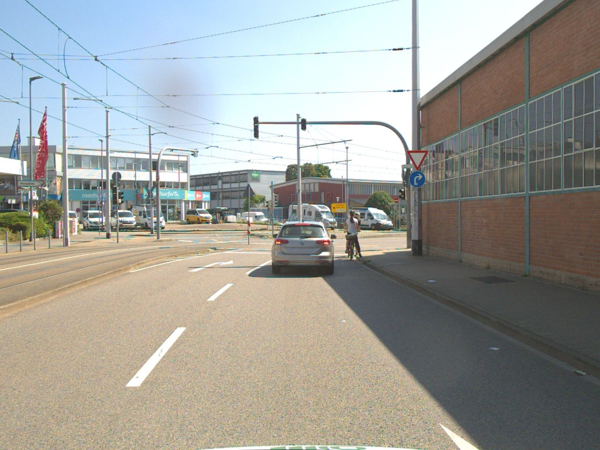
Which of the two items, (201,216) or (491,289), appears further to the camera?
(201,216)

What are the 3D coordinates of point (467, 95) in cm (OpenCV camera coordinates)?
(500, -368, 1818)

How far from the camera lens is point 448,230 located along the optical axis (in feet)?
66.2

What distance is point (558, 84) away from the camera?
12.4 meters

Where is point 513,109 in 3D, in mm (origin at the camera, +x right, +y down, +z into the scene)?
(5132, -2637, 14657)

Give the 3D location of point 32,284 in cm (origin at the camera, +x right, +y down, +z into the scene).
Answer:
(-586, 125, 1314)

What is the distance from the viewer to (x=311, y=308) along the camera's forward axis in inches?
419

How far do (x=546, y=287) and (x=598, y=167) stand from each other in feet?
7.78

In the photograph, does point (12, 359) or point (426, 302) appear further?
point (426, 302)

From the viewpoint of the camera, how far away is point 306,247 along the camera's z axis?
54.9 feet

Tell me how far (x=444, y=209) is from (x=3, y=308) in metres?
14.7

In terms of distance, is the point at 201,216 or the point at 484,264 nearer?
the point at 484,264

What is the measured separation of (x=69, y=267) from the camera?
18.4 metres

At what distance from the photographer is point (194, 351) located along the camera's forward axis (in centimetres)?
711

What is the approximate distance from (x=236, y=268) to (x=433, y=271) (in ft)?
20.4

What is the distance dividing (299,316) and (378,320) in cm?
128

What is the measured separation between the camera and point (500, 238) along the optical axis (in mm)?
15526

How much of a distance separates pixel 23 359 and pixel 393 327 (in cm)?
488

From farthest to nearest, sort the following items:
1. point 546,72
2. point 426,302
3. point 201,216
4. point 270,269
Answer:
point 201,216, point 270,269, point 546,72, point 426,302

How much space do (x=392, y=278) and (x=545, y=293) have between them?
17.7 ft

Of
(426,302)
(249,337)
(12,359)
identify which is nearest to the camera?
(12,359)

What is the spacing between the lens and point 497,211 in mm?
15809

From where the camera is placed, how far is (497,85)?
51.7 ft
